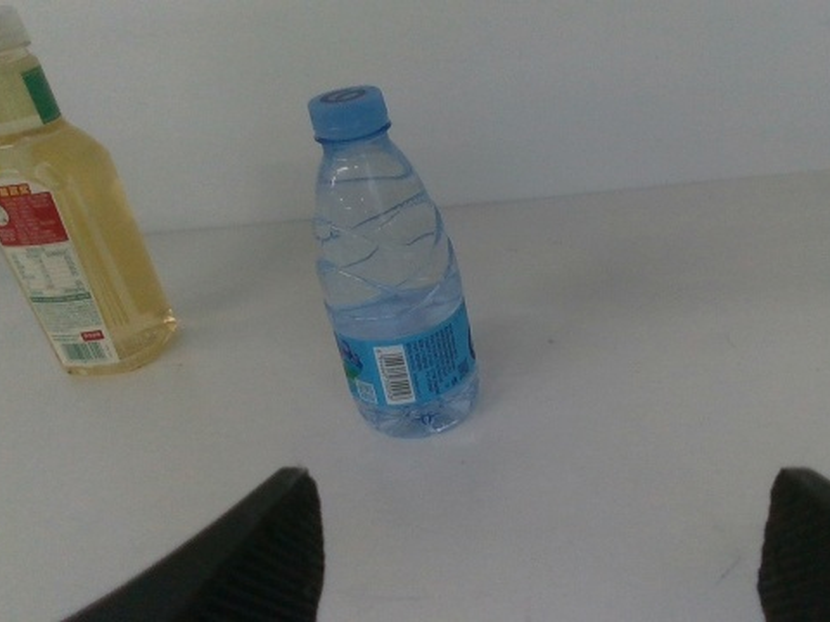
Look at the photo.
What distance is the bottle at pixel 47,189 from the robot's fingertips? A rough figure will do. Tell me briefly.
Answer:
Distance is 16 in.
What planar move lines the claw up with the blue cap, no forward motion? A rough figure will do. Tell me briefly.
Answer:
Shift it 3 in left and 1 in up.
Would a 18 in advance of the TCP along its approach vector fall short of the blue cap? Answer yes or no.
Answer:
no
